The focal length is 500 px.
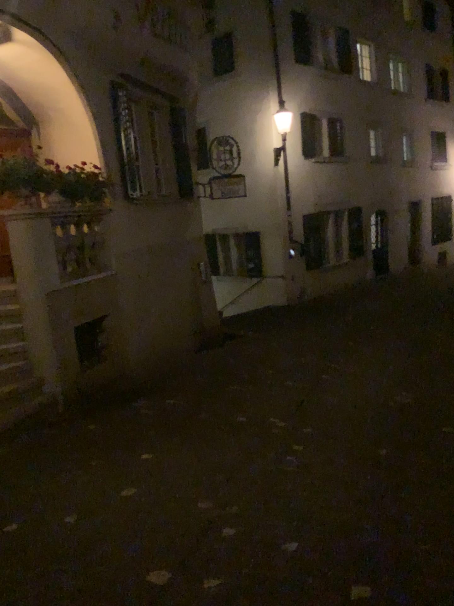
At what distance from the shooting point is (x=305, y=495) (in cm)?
348

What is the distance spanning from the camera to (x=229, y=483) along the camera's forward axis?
377cm

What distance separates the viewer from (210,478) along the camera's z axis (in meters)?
3.86

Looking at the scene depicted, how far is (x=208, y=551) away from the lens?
2869 millimetres

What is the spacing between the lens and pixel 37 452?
4387 millimetres

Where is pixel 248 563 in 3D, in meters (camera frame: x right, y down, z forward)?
(0.12, 1.46, 2.73)

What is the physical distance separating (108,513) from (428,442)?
8.78 feet

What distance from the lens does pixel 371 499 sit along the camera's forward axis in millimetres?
3348

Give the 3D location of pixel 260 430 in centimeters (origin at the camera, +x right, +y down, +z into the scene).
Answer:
(33, 131, 486)

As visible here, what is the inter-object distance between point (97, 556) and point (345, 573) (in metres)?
1.38

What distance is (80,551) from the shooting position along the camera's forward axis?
291 centimetres

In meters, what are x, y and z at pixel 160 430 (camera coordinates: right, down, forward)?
(-0.64, 1.32, 4.92)

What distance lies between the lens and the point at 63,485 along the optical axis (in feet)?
12.3

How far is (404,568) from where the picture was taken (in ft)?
8.53
